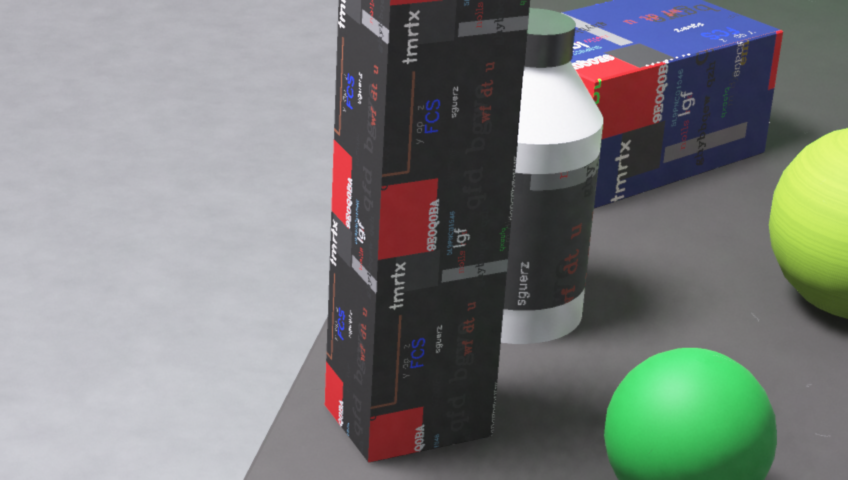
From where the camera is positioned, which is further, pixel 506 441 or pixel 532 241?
pixel 532 241

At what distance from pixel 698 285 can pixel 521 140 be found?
0.134 meters

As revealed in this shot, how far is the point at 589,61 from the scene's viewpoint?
30.69 inches

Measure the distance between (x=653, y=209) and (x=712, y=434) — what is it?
26.4 centimetres

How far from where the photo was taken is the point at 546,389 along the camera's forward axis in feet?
2.122

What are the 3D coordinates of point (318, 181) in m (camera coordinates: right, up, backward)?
(-0.155, 0.086, -2.530)

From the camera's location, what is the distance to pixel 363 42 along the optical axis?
0.544 meters

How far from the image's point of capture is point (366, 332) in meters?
0.579

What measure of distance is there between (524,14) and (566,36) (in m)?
0.098

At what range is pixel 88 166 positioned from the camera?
8.309ft

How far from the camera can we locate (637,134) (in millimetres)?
791

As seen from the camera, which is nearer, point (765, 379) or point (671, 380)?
point (671, 380)

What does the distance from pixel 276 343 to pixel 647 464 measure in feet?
5.153

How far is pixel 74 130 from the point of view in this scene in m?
2.649

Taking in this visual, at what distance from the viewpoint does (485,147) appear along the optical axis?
559 millimetres

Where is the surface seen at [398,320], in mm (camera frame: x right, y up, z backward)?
(-9, -27, -574)

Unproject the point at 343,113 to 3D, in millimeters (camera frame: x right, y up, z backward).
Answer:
(-27, 42, -569)

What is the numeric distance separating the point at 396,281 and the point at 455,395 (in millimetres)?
55

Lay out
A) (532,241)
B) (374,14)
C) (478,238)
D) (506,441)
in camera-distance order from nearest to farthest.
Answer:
(374,14) → (478,238) → (506,441) → (532,241)

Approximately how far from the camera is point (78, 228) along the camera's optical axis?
2349 mm

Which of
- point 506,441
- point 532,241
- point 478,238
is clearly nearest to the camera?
point 478,238
